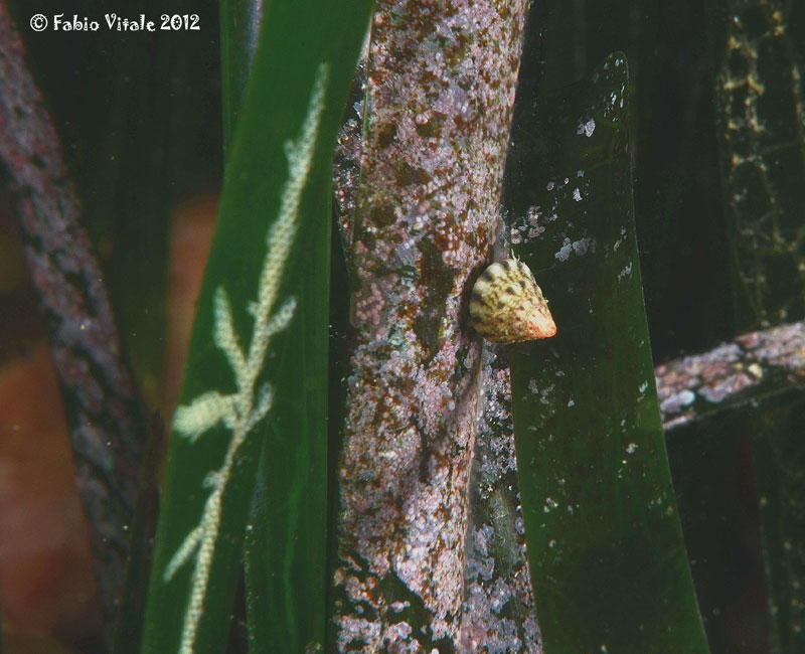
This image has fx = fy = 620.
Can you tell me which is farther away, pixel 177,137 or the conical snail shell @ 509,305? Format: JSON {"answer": "pixel 177,137"}
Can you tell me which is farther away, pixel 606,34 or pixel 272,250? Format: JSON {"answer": "pixel 606,34"}
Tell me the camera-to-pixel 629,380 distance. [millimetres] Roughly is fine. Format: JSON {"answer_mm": 44}
